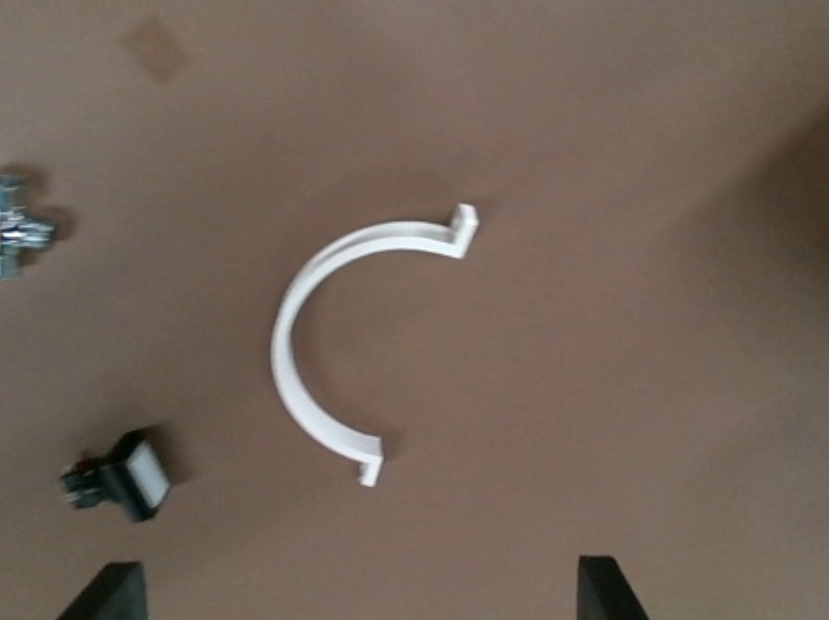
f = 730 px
### The white curved strip at pixel (450, 241) — how much sideways and how much up or down to line up? Tell me briefly.
You'd go 32 millimetres to the right and 72 millimetres up.

### Advance the TCP 400 millimetres along its approach direction: would it remain short of the white curved strip at pixel (450, 241)? Reply YES or NO.
NO.

